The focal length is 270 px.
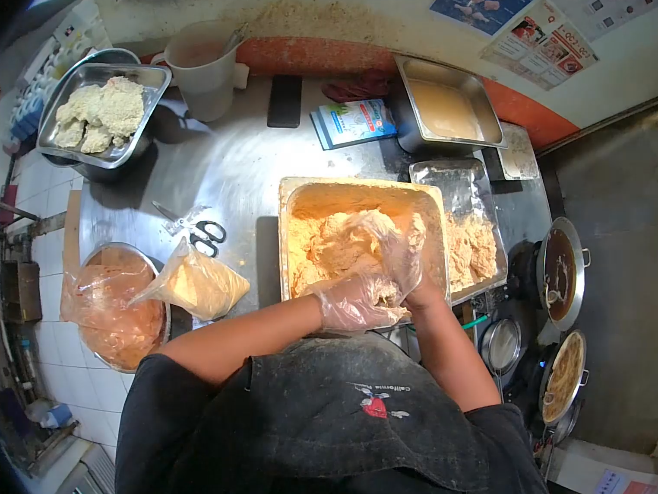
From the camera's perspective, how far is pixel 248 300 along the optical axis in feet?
1.741

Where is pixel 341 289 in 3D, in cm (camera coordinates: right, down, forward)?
(1.7, 5.8, 36.3)

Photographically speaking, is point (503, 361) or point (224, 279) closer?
point (224, 279)

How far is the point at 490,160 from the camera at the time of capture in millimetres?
903

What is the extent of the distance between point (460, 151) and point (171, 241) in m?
0.819

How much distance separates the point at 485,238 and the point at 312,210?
1.592 ft

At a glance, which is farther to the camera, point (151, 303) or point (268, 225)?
point (268, 225)

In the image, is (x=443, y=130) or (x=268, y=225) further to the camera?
(x=443, y=130)

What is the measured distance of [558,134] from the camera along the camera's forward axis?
909 mm

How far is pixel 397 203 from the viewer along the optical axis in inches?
21.60

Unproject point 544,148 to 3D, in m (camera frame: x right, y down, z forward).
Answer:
(1.186, -0.561, 1.034)

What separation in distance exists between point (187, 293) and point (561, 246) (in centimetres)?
129.6

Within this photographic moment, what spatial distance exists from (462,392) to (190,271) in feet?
1.585

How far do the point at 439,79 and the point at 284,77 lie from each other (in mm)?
439

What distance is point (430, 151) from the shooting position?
661 millimetres

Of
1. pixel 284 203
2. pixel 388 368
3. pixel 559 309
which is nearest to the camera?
pixel 388 368

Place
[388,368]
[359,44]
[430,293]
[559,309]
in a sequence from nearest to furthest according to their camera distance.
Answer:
[388,368] < [430,293] < [359,44] < [559,309]

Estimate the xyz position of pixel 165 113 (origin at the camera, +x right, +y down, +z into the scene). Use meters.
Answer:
(-0.429, -0.336, 0.518)

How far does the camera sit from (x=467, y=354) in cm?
33.4

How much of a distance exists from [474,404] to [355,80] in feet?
2.565

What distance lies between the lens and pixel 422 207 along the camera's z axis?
539 mm

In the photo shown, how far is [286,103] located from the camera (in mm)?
587

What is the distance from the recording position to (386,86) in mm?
637
